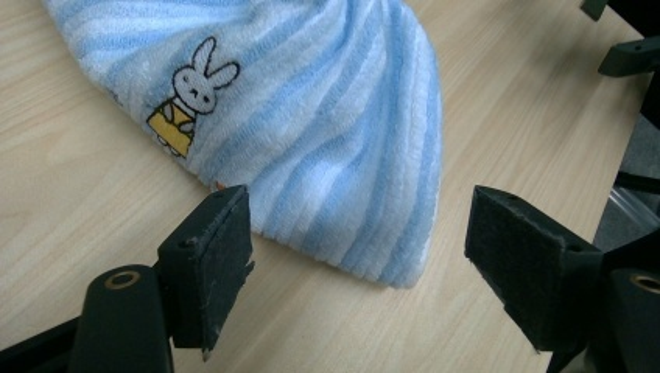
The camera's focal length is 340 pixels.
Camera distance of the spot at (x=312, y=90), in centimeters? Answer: The range from the camera to the spot at (x=312, y=90) is 13.0 centimeters.
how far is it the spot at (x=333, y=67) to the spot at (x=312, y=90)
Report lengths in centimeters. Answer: The real-world distance between the spot at (x=333, y=67) and the spot at (x=312, y=90) is approximately 1.3 centimeters.
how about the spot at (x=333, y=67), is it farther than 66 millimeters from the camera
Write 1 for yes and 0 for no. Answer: 1
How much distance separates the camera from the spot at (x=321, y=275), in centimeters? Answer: The estimated depth of the spot at (x=321, y=275) from the camera is 16.4 centimeters.
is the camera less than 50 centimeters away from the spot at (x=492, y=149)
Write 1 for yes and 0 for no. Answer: 1
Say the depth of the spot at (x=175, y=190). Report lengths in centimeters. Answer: In this image, the depth of the spot at (x=175, y=190) is roughly 15.7 centimeters.
